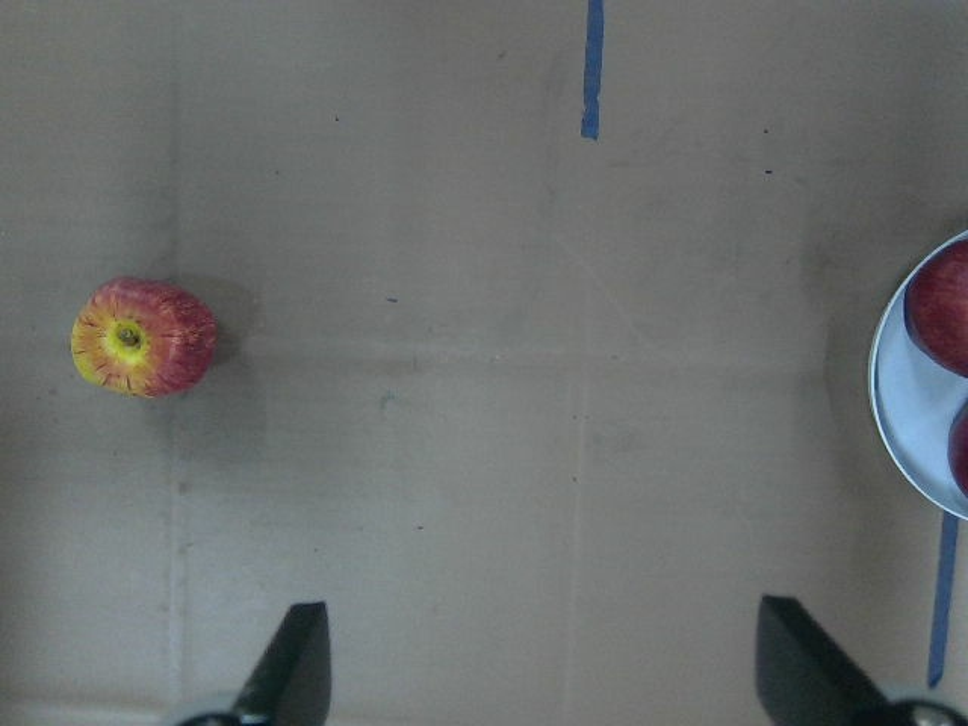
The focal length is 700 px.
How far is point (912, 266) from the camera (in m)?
0.424
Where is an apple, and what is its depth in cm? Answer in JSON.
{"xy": [142, 336], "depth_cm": 37.3}
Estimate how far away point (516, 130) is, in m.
0.420
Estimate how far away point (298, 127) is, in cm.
42.1
